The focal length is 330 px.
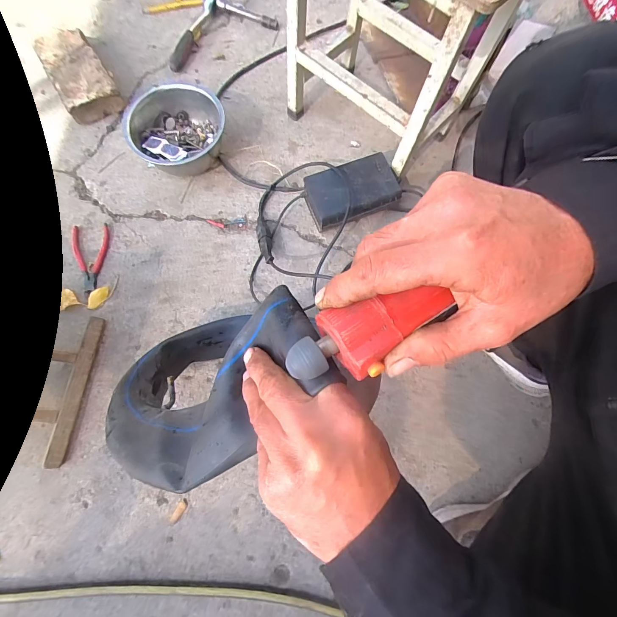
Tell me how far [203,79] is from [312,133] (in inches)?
10.66

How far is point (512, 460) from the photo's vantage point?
1.828 ft

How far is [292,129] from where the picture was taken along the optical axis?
725mm

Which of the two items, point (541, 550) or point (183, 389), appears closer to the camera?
point (541, 550)

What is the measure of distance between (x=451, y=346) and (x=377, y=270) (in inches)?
2.30

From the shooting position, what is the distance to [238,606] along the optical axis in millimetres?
480

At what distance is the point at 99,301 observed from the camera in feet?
1.932

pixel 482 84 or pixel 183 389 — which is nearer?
pixel 183 389

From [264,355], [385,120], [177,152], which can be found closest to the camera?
[264,355]

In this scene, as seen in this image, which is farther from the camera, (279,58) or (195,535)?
(279,58)

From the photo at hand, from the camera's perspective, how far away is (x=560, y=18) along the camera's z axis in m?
0.616

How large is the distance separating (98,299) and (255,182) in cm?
37.2

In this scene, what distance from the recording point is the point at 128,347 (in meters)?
0.578

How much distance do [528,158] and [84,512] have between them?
2.296 ft

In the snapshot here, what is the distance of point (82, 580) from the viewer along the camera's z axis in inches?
18.81

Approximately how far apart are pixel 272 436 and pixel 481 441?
0.510m

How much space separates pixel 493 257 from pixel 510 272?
0.012m

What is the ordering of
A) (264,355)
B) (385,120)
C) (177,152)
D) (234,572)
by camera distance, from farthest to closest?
(177,152) → (385,120) → (234,572) → (264,355)

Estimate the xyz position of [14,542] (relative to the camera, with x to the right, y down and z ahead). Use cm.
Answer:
(-43.2, 34.4, 49.2)

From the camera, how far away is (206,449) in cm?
25.3

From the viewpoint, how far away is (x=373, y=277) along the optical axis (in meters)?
0.167

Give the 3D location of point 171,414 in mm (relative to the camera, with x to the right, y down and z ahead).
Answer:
(-141, 109, 343)

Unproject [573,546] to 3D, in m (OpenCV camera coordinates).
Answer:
(0.233, 0.209, 0.293)
